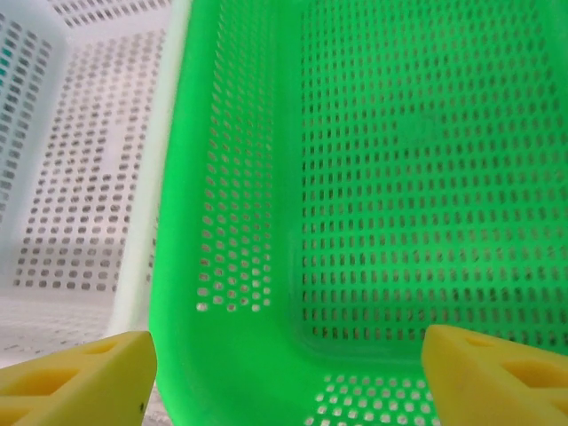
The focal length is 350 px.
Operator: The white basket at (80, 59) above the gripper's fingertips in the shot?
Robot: yes
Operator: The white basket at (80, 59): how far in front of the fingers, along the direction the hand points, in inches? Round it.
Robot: 13
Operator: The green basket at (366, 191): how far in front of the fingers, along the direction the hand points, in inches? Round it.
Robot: 6
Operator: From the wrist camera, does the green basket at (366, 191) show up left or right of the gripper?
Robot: right
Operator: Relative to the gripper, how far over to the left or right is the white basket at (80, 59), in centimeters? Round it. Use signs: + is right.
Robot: -21
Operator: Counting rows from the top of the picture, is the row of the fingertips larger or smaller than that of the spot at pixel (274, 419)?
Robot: smaller
